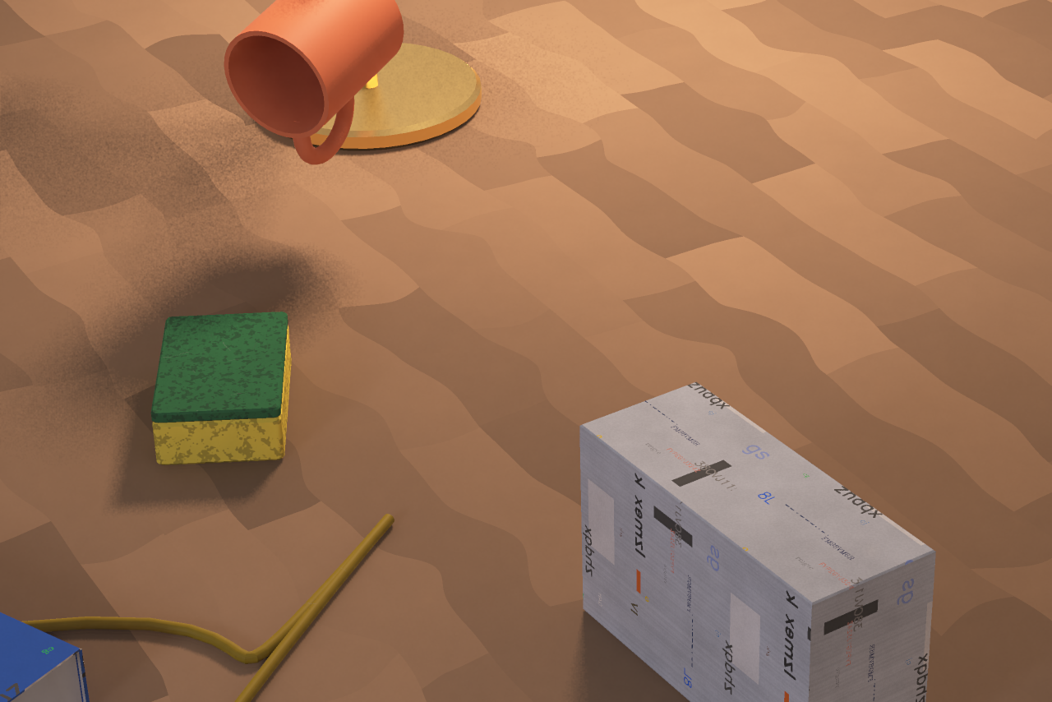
1. Quick one: the box at (746, 561) nearer the lens than the mug at (332, 52)?
yep
2. Would you say the surface at (192, 607) or the surface at (389, 247) is farther from the camera? Reply in plain English.
Looking at the surface at (192, 607) and the surface at (389, 247), the one further back is the surface at (389, 247).
3. Can you tell if the sponge at (222, 389) is closer to the camera than the surface at (475, 96)?
yep
4. What's the z-distance of the surface at (884, 499) from the camera? Round it. Reply in plain English.
Seen from the camera, the surface at (884, 499) lies at a depth of 4 feet.
